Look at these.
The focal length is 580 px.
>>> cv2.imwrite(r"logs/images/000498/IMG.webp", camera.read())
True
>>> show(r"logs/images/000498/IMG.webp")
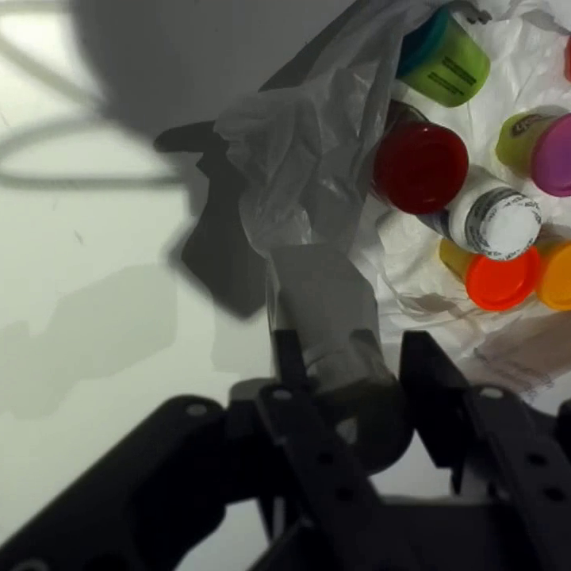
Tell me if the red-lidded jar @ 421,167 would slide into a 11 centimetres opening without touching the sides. yes
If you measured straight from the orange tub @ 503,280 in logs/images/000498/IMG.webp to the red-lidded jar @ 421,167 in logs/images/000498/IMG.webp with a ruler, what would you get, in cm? 14.5 centimetres
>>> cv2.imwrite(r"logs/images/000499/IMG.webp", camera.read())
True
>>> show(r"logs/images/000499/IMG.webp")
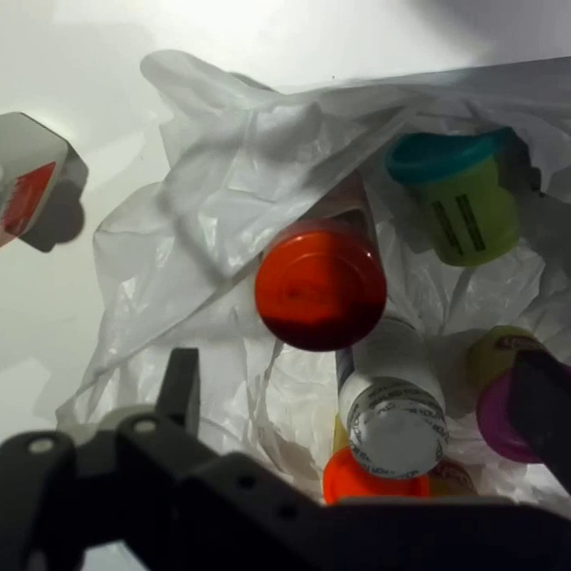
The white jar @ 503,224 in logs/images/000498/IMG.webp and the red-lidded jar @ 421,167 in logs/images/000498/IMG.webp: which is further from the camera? the white jar
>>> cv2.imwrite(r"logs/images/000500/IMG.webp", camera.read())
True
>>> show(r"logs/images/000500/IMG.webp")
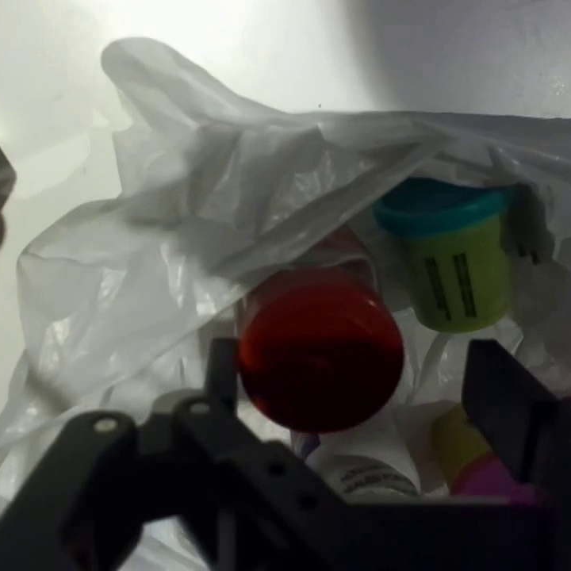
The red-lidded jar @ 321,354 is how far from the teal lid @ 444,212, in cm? 8.5 centimetres
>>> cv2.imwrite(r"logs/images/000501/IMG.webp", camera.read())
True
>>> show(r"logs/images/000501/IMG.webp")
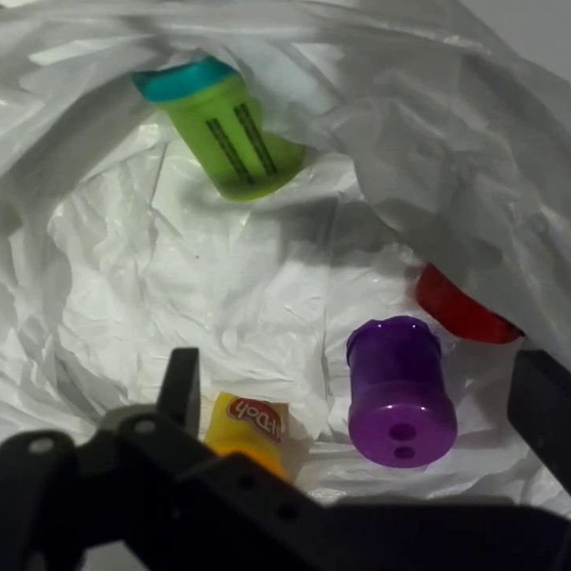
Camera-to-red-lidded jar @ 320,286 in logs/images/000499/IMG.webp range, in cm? 18.9 centimetres
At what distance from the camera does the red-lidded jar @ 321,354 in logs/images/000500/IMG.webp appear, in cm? 14.6 centimetres
